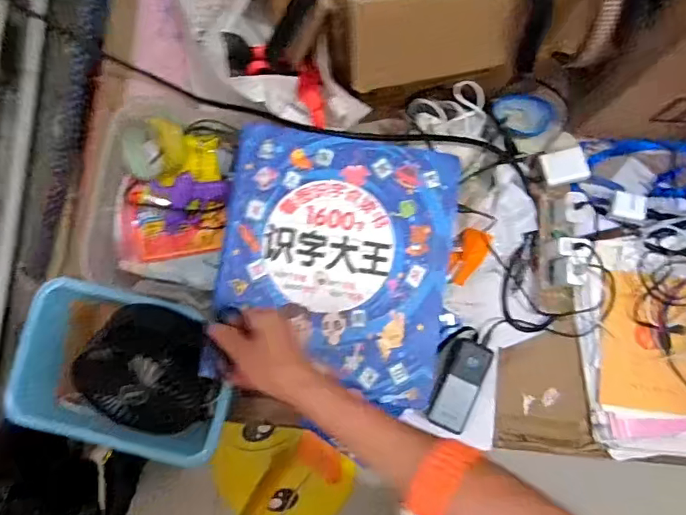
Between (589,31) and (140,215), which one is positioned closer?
(589,31)

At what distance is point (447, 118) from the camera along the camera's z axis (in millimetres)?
761

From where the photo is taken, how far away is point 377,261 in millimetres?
630

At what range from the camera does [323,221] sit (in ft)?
2.078

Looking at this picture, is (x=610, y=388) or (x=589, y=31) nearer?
(x=589, y=31)

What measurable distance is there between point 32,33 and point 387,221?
105.4 centimetres

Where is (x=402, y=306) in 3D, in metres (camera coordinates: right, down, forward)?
(0.072, 0.060, 0.626)

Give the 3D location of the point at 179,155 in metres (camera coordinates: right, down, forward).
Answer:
(-0.242, -0.152, 0.758)

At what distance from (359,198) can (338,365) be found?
0.675 feet

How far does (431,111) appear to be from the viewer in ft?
2.489

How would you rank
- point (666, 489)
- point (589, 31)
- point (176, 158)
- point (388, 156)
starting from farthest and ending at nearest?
point (666, 489) > point (176, 158) > point (388, 156) > point (589, 31)

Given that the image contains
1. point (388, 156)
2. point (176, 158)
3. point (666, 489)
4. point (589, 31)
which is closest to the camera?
point (589, 31)

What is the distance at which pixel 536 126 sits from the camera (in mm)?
831

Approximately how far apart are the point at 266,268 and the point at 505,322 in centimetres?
39.5

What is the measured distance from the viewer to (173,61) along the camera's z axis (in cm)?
78.7

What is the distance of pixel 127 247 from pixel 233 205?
24.6 centimetres

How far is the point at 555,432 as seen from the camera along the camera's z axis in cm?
77.8

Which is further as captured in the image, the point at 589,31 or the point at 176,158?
the point at 176,158

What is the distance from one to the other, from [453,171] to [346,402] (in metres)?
0.346

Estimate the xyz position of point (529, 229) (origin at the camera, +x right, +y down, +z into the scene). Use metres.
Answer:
(0.281, -0.043, 0.773)

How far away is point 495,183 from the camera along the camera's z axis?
2.547ft

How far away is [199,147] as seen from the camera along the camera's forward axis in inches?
29.88

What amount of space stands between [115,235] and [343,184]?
0.368m
